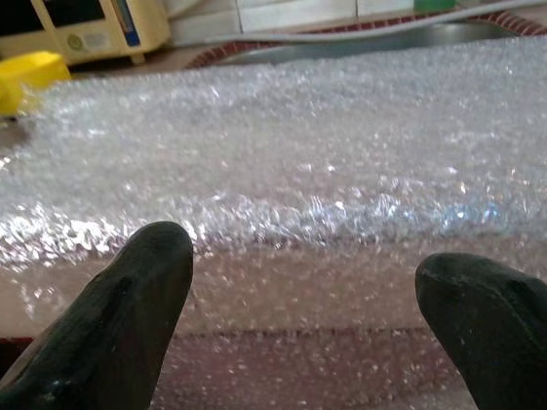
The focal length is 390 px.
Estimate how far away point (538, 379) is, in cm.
6.1
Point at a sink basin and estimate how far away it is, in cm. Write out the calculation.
Position in the image: (453, 33)
Endpoints: (220, 60), (500, 28)
Span in pixels = √((500 − 220)² + (60 − 28)²) = 282 px
Actual span ≈ 38.2 cm
Distance = focal length × actual span / span in pixels = 390 × 38.2 / 282 = 52.8 cm
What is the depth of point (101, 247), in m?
0.205
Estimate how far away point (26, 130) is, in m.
0.309
